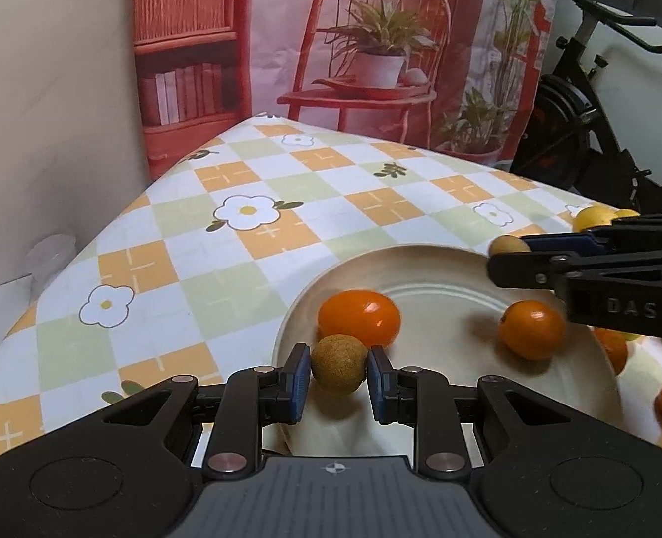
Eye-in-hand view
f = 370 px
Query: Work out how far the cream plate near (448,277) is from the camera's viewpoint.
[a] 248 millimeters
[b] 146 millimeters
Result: [a]
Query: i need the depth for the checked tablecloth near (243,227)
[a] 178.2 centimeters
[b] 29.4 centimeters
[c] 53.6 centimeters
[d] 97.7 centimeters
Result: [b]
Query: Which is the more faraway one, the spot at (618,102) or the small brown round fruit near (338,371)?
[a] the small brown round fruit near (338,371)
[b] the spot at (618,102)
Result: [b]
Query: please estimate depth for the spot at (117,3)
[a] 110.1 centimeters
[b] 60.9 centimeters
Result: [b]
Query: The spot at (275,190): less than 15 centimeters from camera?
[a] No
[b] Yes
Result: [a]
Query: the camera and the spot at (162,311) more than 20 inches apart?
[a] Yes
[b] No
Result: [b]
